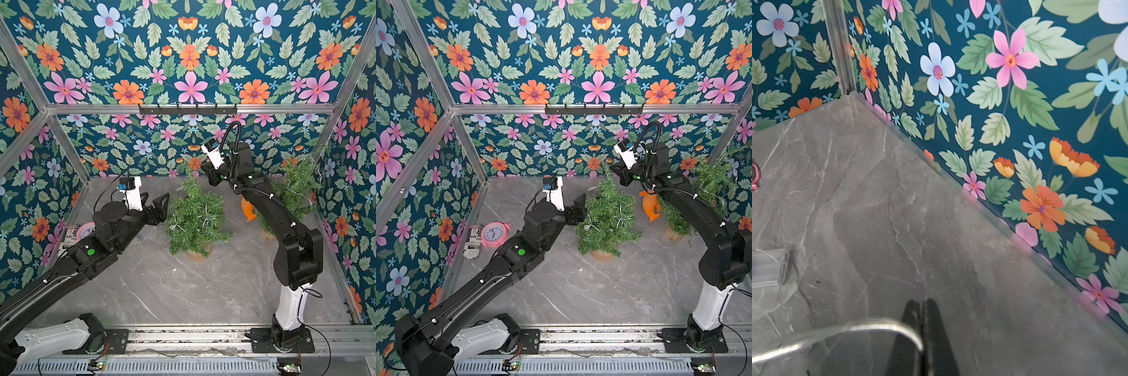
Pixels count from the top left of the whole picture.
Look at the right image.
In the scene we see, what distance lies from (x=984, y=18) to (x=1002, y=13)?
27 millimetres

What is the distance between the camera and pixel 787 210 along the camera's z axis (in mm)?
471

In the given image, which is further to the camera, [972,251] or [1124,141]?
[972,251]

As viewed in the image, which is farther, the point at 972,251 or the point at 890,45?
the point at 890,45

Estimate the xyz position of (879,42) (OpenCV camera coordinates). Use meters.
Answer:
(-0.129, -0.291, 0.530)

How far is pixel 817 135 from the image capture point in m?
0.602

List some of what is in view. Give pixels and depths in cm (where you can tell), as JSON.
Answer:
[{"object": "table", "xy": [892, 201], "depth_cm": 50.7}, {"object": "clear battery case", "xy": [759, 268]}]

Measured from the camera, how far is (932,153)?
578mm

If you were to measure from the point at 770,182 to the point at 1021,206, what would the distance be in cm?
48.3

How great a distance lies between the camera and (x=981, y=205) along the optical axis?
0.524 meters

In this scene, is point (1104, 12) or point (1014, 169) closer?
point (1104, 12)

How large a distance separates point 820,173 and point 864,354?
0.328 meters

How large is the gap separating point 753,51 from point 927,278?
1.943ft

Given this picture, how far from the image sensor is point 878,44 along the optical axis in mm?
537

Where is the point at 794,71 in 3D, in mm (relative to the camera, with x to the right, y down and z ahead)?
(-377, -282, 626)

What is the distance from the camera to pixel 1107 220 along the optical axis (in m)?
0.355

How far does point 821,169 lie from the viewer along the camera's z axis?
53.8cm

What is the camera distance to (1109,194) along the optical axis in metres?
0.336
